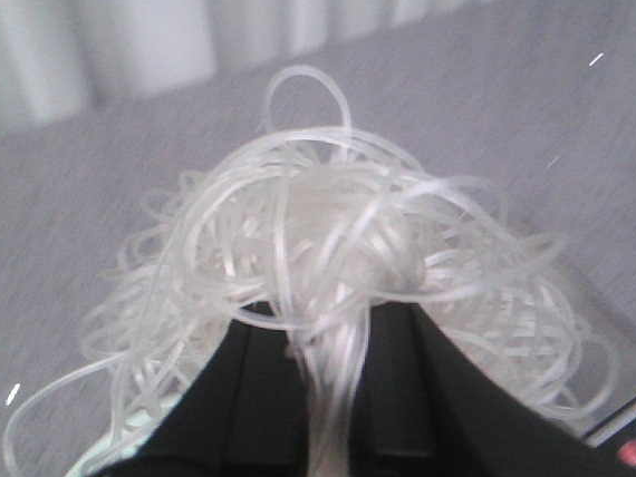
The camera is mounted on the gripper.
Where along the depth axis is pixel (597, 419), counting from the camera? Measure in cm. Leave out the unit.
30

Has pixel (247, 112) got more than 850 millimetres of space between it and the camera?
Nope.

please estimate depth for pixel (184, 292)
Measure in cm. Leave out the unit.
19

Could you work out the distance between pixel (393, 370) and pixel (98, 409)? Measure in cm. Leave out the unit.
30

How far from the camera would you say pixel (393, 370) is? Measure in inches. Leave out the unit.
4

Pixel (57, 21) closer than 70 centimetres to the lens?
Yep.

